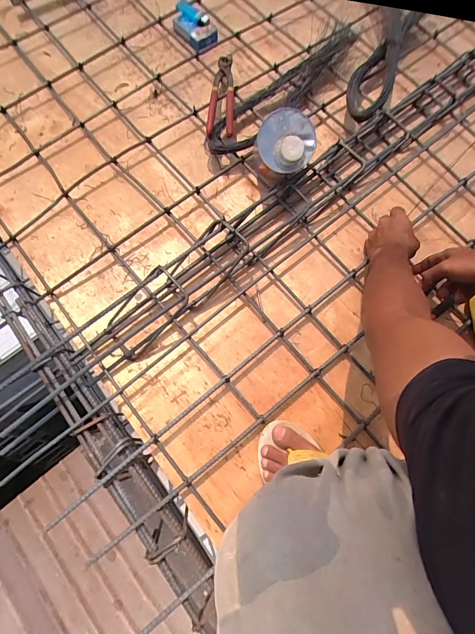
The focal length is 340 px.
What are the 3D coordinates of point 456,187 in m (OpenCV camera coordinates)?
(0.422, -0.249, 0.652)

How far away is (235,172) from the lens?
67.5 cm

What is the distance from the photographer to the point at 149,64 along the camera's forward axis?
0.794m

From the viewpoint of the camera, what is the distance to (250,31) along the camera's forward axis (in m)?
0.713

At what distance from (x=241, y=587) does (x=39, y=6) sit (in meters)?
1.244

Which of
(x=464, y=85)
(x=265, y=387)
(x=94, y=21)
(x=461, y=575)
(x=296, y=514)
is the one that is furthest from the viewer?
(x=94, y=21)

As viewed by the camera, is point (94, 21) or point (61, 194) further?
point (94, 21)

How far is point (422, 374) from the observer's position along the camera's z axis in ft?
0.707

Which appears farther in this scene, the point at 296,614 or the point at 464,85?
the point at 464,85

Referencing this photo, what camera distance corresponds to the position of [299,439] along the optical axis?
0.511 meters

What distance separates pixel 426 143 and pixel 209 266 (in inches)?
20.52

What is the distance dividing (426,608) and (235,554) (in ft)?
0.251

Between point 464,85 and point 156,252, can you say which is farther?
point 464,85

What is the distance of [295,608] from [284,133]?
61.7 cm

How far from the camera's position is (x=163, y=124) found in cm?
75.7

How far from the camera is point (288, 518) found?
0.141 metres

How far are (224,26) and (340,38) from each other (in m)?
0.246

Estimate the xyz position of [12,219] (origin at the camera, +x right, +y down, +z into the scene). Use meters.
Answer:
(-0.441, -0.191, 0.663)

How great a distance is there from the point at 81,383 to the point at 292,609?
1.687ft

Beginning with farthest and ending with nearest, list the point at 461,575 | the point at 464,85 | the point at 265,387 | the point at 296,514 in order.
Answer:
the point at 464,85 → the point at 265,387 → the point at 296,514 → the point at 461,575

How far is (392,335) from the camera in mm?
289

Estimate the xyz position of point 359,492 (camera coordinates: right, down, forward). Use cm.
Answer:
(5.0, 7.2, 13.9)

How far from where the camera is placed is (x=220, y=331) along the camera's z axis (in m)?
0.601
